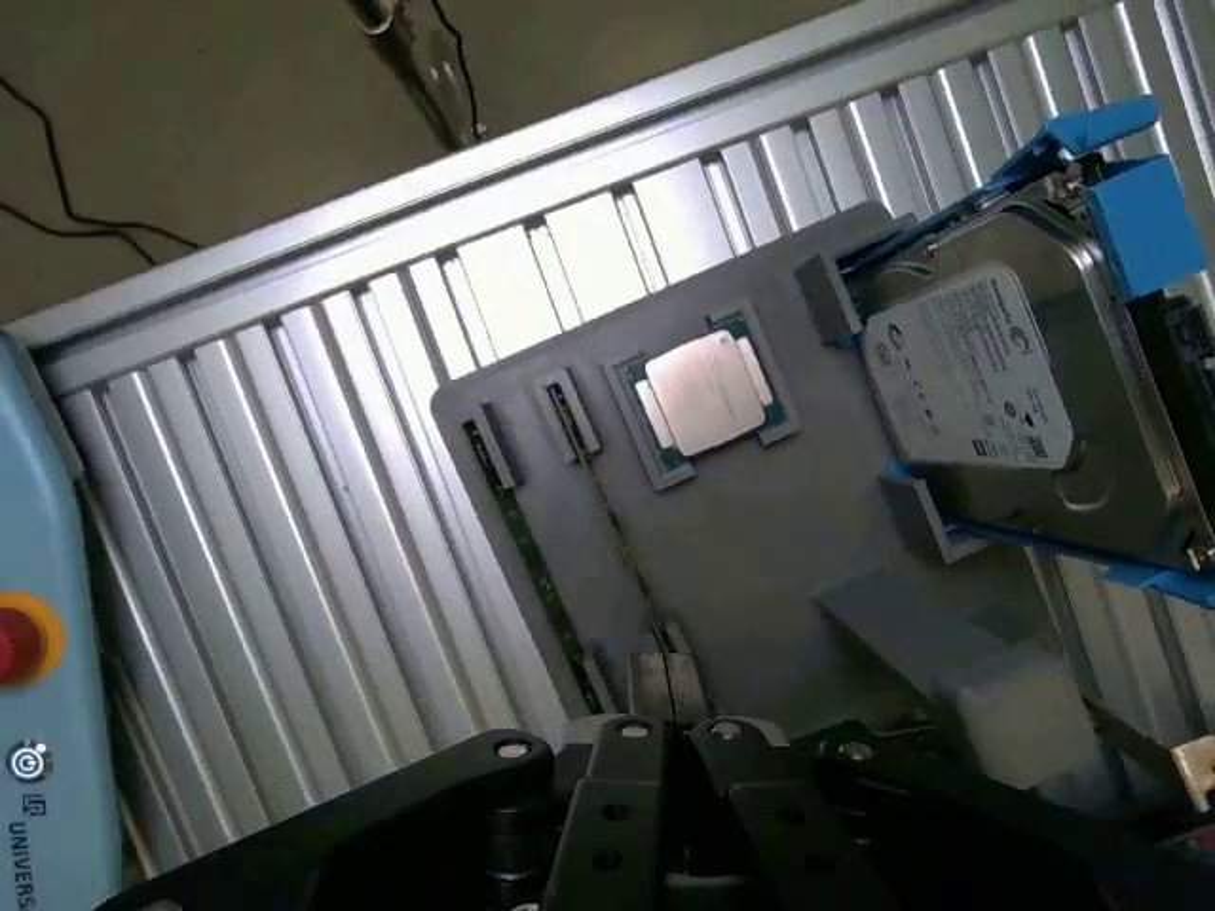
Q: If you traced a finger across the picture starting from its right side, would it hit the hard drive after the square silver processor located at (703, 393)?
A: no
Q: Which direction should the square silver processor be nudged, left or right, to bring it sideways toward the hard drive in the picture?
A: right
